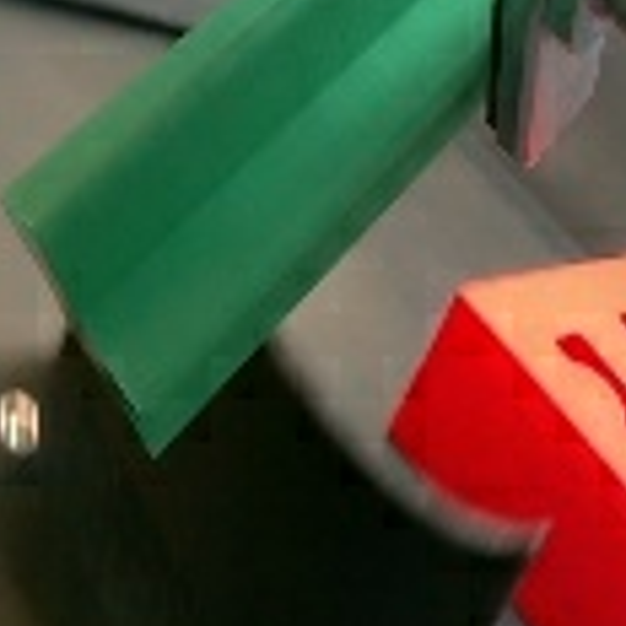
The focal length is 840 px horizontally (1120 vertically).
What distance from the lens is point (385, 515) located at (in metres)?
0.169

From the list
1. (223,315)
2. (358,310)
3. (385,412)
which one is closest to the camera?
(223,315)

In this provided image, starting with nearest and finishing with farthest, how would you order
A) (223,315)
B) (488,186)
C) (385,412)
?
(223,315), (385,412), (488,186)

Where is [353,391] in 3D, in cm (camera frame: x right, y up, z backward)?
(1.5, -2.1, -30.8)

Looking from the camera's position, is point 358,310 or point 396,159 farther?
point 358,310

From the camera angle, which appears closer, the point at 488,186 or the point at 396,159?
the point at 396,159

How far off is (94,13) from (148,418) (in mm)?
314

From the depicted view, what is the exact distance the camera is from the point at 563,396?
264mm

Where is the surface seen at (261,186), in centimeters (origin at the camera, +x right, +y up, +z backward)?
(-0.7, 1.4, -12.4)

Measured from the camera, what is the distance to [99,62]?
36.9cm

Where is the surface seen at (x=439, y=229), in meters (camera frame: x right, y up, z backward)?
(0.070, 0.034, -0.458)

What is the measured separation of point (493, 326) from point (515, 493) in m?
0.041

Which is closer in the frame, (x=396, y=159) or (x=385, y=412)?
(x=396, y=159)

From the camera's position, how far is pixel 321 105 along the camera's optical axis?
0.415ft

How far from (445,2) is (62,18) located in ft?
0.939

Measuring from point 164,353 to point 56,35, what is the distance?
0.279m

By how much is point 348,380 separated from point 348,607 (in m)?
0.137

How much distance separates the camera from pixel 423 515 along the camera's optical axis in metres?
0.164

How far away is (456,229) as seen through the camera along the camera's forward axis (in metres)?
0.470

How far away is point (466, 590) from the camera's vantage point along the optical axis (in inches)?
6.25

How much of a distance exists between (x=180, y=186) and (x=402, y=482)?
0.072m

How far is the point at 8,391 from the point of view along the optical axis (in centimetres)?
21.5

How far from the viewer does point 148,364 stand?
0.117 metres
